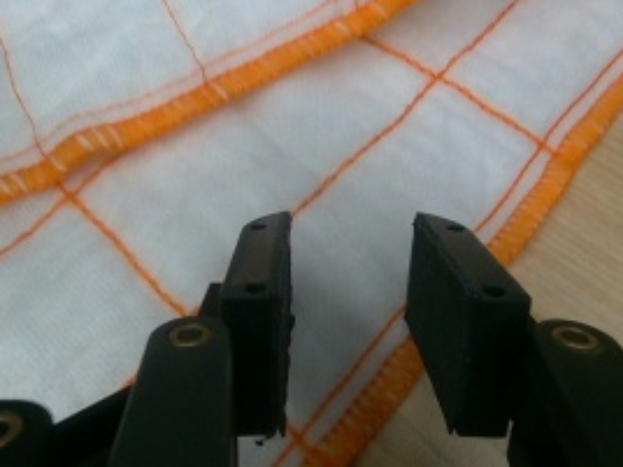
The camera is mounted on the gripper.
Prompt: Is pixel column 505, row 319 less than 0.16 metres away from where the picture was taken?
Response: Yep

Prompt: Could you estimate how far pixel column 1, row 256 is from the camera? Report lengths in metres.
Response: 0.118 metres

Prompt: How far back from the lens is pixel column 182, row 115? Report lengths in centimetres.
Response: 13.6 centimetres

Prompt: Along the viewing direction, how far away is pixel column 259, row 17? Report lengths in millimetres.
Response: 156 millimetres

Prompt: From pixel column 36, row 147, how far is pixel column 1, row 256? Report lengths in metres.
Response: 0.031 metres

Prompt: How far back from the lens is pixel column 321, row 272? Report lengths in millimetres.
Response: 119 millimetres

